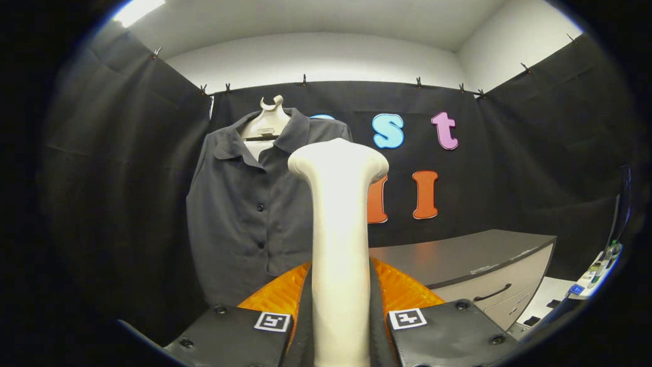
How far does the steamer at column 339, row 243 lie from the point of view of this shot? 11.5 cm.
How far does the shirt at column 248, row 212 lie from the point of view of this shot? 45.5 cm.
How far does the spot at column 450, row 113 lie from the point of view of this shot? 115.9 cm.
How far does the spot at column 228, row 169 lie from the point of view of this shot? 48.2 cm.
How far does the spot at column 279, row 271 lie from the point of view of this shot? 41.2 cm.
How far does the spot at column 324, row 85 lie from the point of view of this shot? 123.4 cm.
